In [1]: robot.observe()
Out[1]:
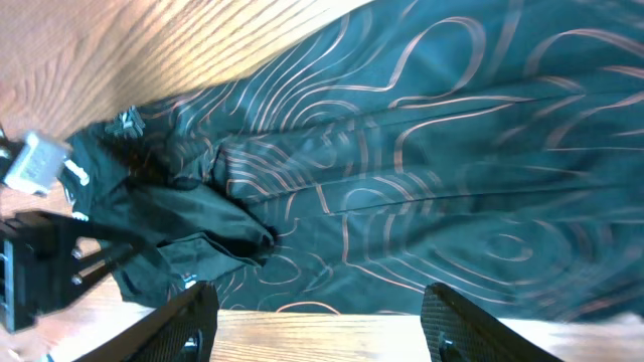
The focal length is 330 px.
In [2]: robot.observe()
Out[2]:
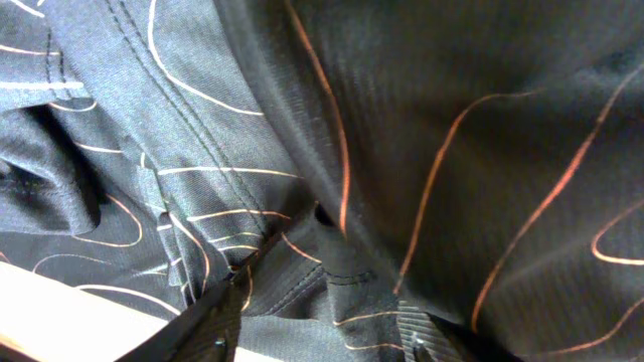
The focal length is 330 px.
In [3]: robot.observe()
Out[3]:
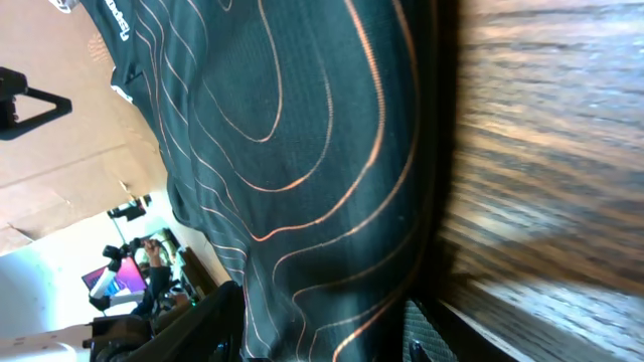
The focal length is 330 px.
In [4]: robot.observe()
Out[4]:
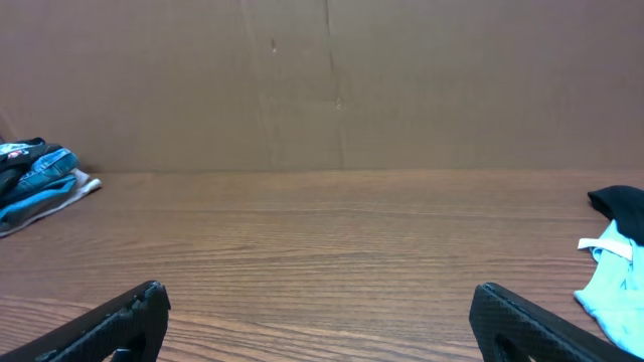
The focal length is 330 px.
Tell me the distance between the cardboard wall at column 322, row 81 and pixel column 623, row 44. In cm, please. 44.6 centimeters
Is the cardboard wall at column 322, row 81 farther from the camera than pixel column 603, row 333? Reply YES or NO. YES
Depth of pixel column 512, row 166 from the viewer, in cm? 57.5 centimeters
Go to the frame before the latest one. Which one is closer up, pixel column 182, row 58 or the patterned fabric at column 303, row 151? the patterned fabric at column 303, row 151
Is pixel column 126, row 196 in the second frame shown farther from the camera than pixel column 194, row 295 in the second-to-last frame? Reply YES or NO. NO
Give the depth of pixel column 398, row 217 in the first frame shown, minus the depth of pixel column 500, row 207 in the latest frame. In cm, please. -20.8 centimeters
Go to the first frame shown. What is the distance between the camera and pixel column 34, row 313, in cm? 21.6 centimeters
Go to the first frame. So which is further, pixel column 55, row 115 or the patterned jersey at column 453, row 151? pixel column 55, row 115
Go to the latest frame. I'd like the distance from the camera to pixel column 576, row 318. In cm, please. 29.3 centimeters
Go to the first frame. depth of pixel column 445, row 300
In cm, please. 8.0 centimeters
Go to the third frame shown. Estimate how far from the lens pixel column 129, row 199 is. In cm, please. 89.9 centimeters
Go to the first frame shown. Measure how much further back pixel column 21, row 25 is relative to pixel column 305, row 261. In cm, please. 6.5 centimeters
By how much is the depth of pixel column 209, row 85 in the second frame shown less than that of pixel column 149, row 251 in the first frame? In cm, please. 32.7 centimeters
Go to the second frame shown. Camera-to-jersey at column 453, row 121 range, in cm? 6.8 centimeters
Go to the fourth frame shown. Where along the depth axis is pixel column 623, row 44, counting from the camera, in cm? 46.6 centimeters
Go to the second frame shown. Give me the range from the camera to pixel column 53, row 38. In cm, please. 8.5 centimeters
